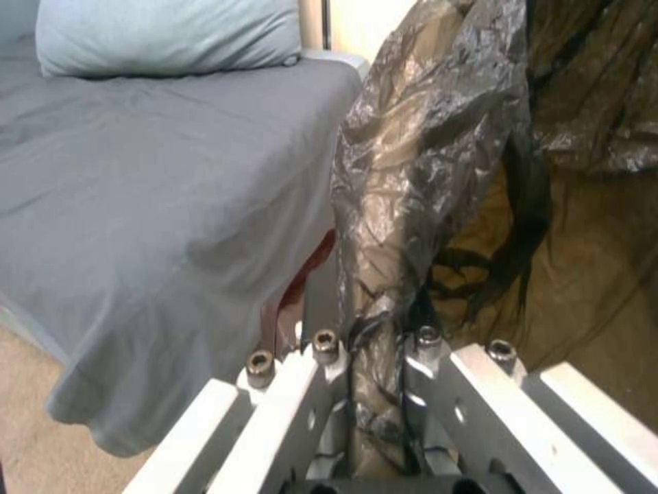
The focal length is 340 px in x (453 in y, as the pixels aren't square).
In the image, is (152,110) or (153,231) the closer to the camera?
(153,231)

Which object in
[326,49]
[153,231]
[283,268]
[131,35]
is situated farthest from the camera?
[326,49]

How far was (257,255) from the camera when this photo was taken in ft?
1.55

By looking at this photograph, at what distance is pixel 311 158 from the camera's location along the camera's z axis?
594mm

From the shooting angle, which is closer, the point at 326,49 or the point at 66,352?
the point at 66,352

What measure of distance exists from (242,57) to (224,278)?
520mm

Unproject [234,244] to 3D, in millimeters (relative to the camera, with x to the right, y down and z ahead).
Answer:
(-115, -7, 427)

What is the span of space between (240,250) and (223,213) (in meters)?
0.04

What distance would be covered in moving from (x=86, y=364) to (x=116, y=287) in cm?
5.7

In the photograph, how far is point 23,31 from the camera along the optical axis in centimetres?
114.6

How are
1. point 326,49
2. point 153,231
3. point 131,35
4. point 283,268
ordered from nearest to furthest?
1. point 153,231
2. point 283,268
3. point 131,35
4. point 326,49

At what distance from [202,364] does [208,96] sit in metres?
0.46

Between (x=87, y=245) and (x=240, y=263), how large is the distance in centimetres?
16.6

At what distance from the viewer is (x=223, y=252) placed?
1.340ft

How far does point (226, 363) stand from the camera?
1.366 feet

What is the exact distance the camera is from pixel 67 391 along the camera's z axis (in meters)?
0.30

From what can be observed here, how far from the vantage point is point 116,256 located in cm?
34.2

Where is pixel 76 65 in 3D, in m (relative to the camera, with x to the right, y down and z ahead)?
(-0.586, -0.331, 0.783)

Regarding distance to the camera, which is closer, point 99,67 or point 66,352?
point 66,352

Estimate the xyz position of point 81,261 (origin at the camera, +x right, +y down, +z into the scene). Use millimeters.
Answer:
(-249, 7, 341)

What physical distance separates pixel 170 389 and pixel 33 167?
1.137 feet

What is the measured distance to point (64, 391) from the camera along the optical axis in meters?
0.30

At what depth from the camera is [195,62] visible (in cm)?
76.2
